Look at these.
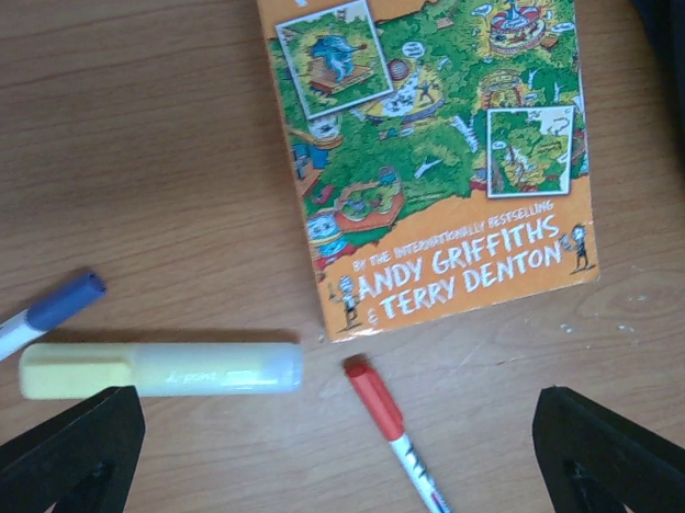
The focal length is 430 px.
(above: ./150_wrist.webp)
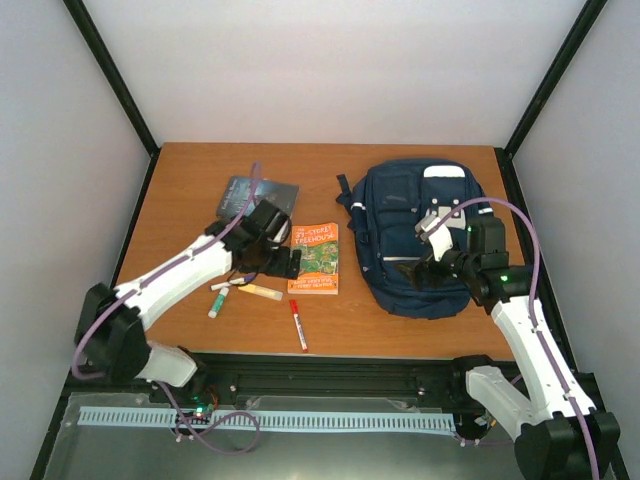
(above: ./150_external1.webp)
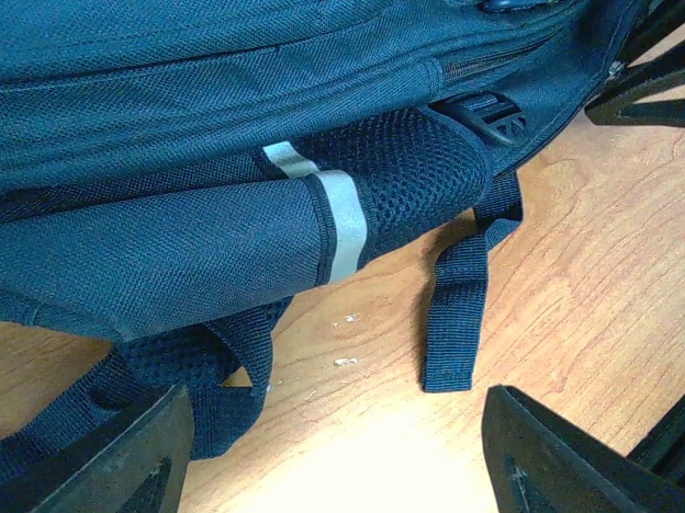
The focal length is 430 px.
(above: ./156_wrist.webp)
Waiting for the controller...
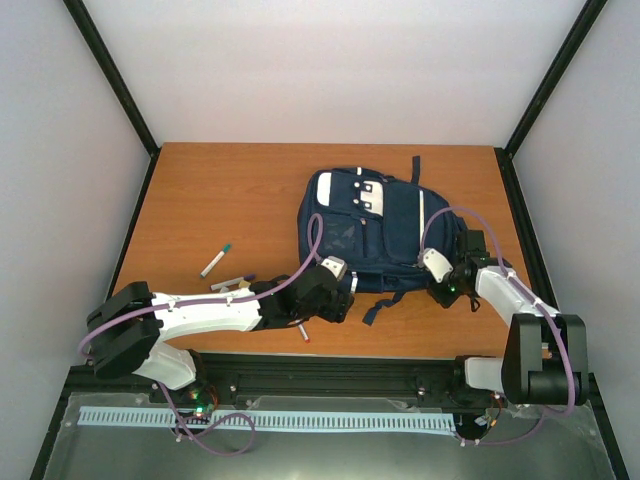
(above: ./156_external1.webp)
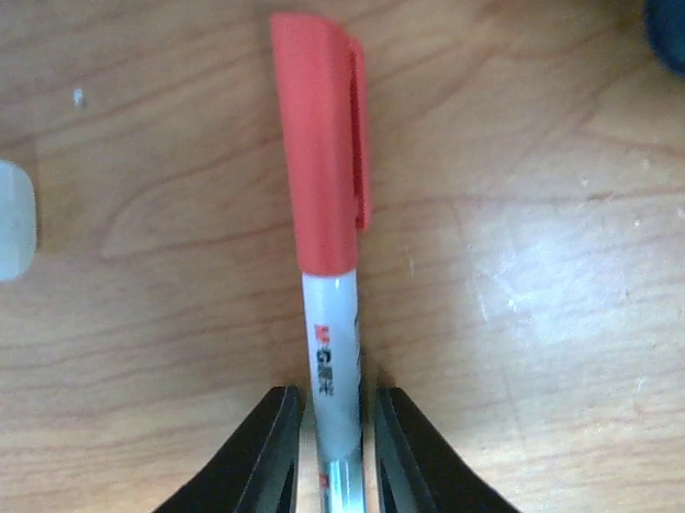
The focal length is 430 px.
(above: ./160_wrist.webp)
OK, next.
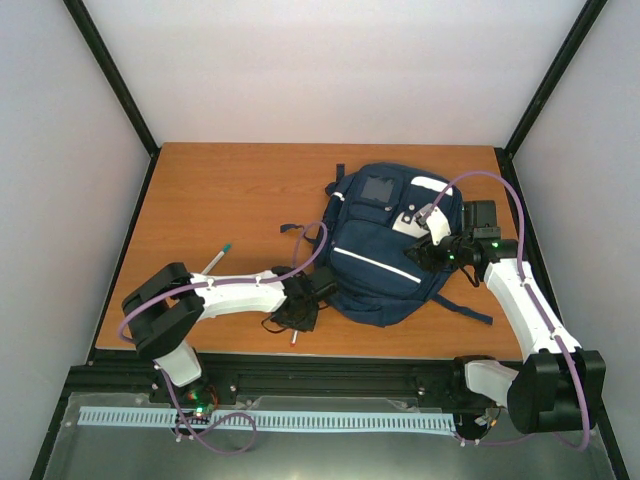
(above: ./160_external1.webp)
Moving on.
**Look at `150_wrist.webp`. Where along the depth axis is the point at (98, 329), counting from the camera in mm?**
189 mm

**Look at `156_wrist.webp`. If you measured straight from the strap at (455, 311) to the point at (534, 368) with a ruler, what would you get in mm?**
58 mm

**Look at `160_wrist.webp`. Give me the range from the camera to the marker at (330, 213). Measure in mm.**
73 mm

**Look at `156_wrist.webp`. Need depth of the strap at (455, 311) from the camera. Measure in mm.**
195 mm

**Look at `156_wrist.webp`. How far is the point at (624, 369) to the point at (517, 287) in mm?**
74 mm

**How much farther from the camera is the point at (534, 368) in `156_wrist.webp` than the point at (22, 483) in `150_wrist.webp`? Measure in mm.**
154 mm

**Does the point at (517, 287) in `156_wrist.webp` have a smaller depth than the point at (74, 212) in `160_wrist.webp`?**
no

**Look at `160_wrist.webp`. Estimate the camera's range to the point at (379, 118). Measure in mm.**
77 mm

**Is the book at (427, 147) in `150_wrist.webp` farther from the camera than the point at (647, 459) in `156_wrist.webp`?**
no

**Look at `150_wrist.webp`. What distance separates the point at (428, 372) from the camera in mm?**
221 mm

